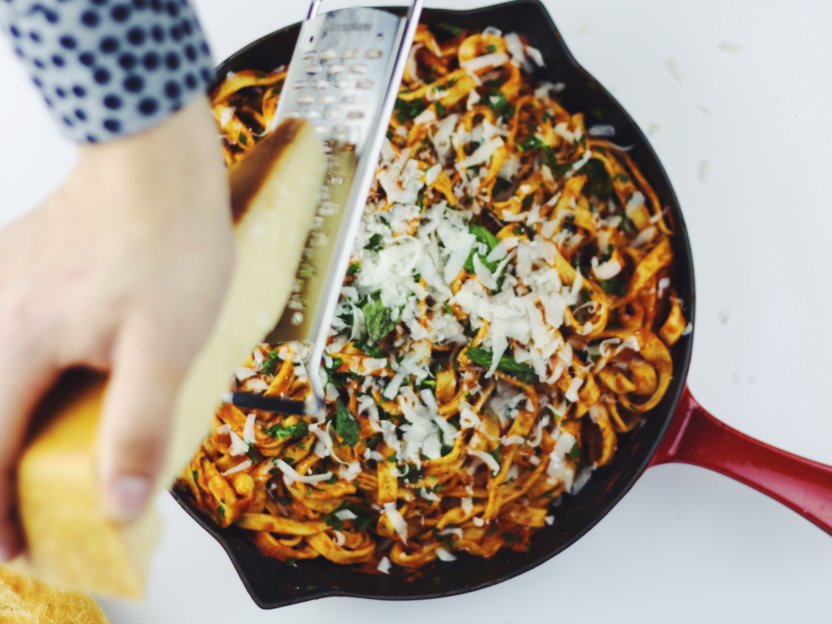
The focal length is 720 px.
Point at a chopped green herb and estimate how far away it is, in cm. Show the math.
Position in the image: (503, 364)
Edges: (466, 350), (538, 378)
Size in pixels = √((538 − 466)² + (378 − 350)²) = 77 px
Actual size ≈ 3.9 cm
Depth = focal length × actual size / size in pixels = 720 × 3.9 / 77 = 36.5 cm
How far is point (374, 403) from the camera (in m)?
0.366
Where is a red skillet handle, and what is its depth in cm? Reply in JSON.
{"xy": [793, 481], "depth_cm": 36.2}
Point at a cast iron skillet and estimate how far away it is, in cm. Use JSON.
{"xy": [638, 446], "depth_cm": 36.5}
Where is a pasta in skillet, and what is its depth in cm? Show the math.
Position in the image: (457, 327)
Edges: (336, 561), (562, 110)
Size in pixels = √((562 − 336)² + (561 − 110)²) = 504 px
Actual size ≈ 26.5 cm
Depth = focal length × actual size / size in pixels = 720 × 26.5 / 504 = 37.9 cm
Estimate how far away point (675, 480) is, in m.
0.426
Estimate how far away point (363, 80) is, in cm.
27.4
